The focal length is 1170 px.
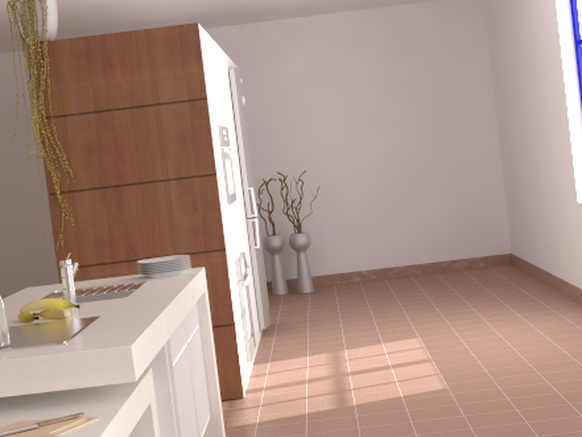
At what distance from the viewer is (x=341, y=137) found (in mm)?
10839

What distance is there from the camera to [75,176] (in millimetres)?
6174

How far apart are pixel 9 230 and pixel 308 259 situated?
9.19ft

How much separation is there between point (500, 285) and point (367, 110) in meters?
2.28

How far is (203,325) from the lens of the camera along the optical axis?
5.23 metres

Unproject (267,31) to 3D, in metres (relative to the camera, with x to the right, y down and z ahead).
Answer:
(-0.22, -1.73, 10.80)

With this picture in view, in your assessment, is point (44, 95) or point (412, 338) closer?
point (44, 95)

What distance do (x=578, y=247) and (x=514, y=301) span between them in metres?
0.75

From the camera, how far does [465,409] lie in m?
5.38

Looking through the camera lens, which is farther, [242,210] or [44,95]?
[242,210]

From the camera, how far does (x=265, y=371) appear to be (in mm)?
6932

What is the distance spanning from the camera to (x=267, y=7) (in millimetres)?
9770

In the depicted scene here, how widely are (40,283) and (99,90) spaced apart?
517cm

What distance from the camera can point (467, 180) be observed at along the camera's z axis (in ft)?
35.6

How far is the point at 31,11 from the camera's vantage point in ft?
19.9

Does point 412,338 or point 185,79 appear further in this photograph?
point 412,338

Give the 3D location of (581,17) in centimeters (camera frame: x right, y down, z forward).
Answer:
(193, -134, 778)

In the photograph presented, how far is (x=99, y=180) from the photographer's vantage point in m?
6.17

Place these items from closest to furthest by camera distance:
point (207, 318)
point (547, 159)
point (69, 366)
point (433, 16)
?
point (69, 366) → point (207, 318) → point (547, 159) → point (433, 16)

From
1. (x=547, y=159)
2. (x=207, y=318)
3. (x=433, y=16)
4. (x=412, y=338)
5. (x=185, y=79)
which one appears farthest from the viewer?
(x=433, y=16)

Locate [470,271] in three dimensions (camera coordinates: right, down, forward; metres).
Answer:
(1.64, 0.48, 10.69)

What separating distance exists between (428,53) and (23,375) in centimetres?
810

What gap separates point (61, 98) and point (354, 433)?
2378 mm
